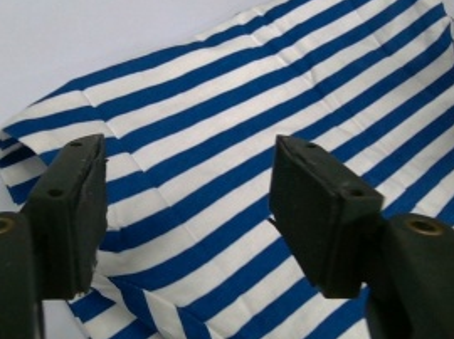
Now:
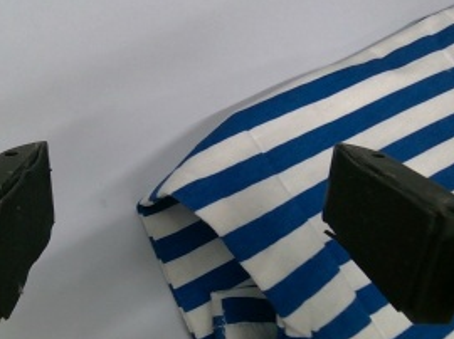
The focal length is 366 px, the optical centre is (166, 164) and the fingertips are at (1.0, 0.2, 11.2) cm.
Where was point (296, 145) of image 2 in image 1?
[123, 101]
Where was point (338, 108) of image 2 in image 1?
[162, 75]
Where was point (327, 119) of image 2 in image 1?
[151, 83]
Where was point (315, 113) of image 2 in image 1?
[141, 79]
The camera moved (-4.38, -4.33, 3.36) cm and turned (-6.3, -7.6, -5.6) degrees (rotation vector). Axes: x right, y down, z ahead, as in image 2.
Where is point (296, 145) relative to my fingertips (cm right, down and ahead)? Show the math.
Match in image 1: (123, 101)
Lens distortion: small
Without the rotation = (123, 101) rotated by (6.3, 7.6, 5.6) degrees = (180, 57)
Parallax in x = 180 - 296 = -116 px
Pixels from centre = 180 - 166 = 14 px
Depth = (focal length * move right - pixels from centre * move ahead) / parallax = (366 * (-4.38) - 14 * 3.36) / (-116) = (-1603.08 - 47.04) / (-116) = -1650.12 / (-116) = 14.2 cm
Right of the camera = (x - centre x) * depth / focal length = (296 - 166) * 14.2 / 366 = 5.0 cm
Down from the camera = (y - centre y) * depth / focal length = (145 - 164) * 14.2 / 366 = -0.7 cm
Offset = (right, down, depth) - fingertips = (5.0, -0.7, 14.2) - (1.0, 0.2, 11.2) = (4.0, -0.9, 3.0) cm
Between the fingers? no
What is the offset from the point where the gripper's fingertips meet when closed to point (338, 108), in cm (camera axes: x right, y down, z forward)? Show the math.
Match in image 1: (162, 75)
Lens distortion: small
Without the rotation = (162, 75) rotated by (6.3, 7.6, 5.6) degrees = (223, 32)
Parallax in x = 223 - 338 = -115 px
Pixels from centre = 223 - 166 = 57 px
Depth = (focal length * move right - pixels from centre * move ahead) / parallax = (366 * (-4.38) - 57 * 3.36) / (-115) = (-1603.08 - 191.52) / (-115) = -1794.6 / (-115) = 15.6 cm
Right of the camera = (x - centre x) * depth / focal length = (338 - 166) * 15.6 / 366 = 7.3 cm
Down from the camera = (y - centre y) * depth / focal length = (108 - 164) * 15.6 / 366 = -2.4 cm
Offset = (right, down, depth) - fingertips = (7.3, -2.4, 15.6) - (1.0, 0.2, 11.2) = (6.3, -2.6, 4.4) cm
Between the fingers? no
